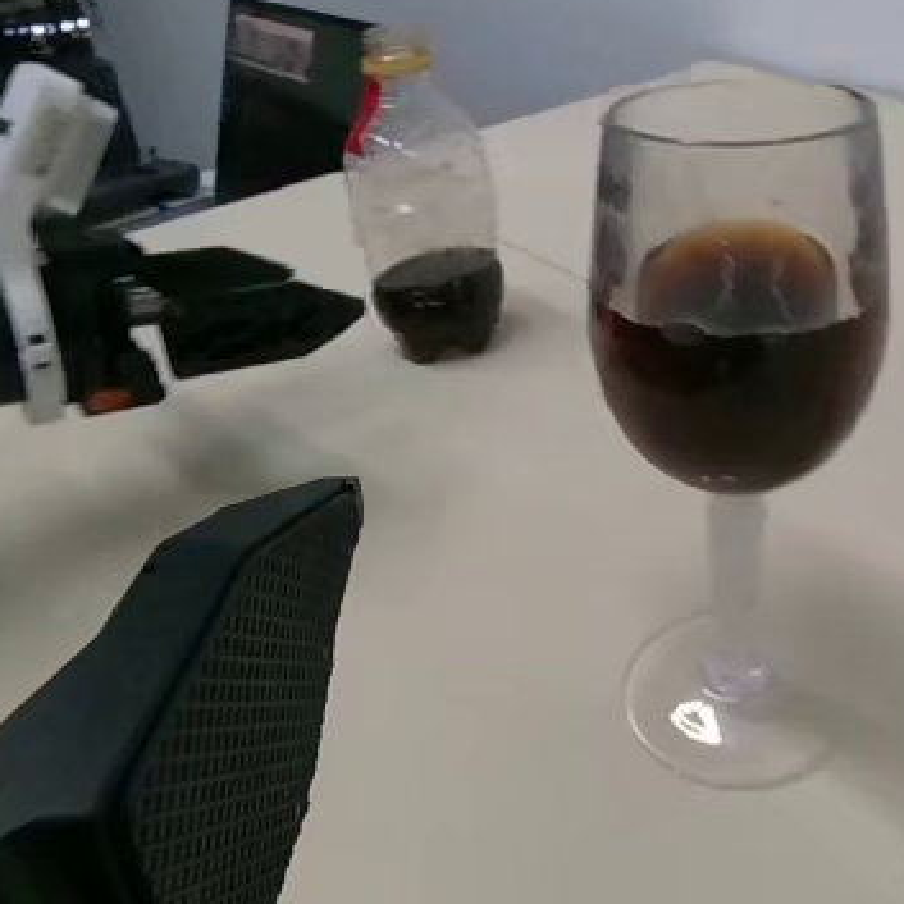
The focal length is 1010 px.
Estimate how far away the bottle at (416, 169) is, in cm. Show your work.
Physical size ≈ 15.0 cm
Endpoints: (395, 28), (445, 352)
Size in pixels = √((445 − 395)² + (352 − 28)²) = 328 px
Depth = focal length × physical size ÷ size in pixels = 1010 × 15.0 ÷ 328 = 46.2 cm
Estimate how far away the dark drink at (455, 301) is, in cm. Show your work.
Physical size ≈ 6.0 cm
Endpoints: (380, 317), (503, 291)
Size in pixels = √((503 − 380)² + (317 − 291)²) = 126 px
Depth = focal length × physical size ÷ size in pixels = 1010 × 6.0 ÷ 126 = 48.1 cm
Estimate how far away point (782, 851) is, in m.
0.255
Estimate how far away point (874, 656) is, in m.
0.312
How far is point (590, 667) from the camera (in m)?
0.316
